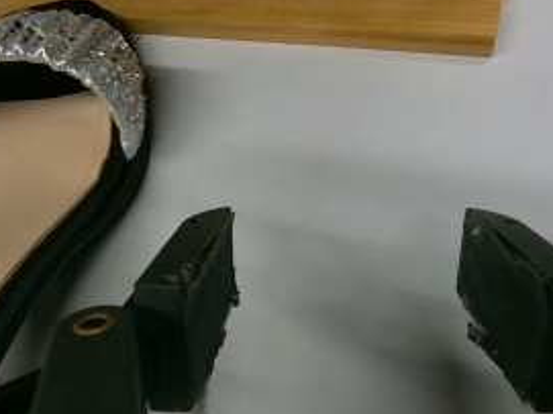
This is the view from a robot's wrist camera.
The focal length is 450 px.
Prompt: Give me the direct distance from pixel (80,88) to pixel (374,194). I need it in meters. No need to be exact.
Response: 0.13

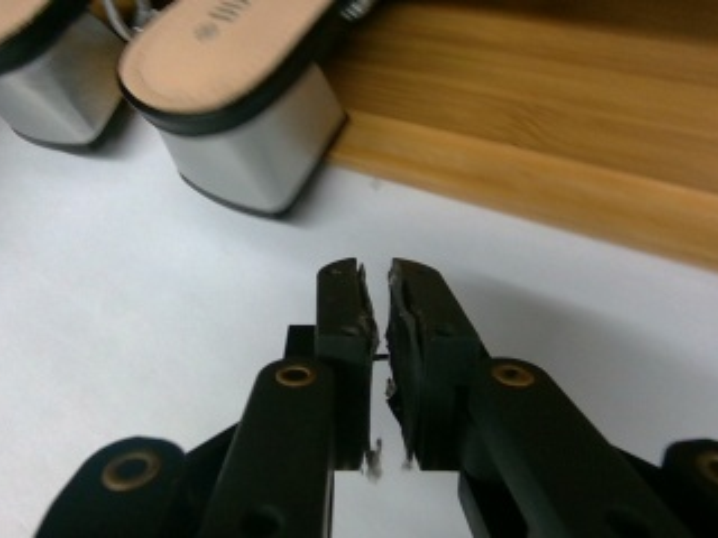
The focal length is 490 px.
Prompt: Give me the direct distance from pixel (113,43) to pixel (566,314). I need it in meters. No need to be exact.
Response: 0.20

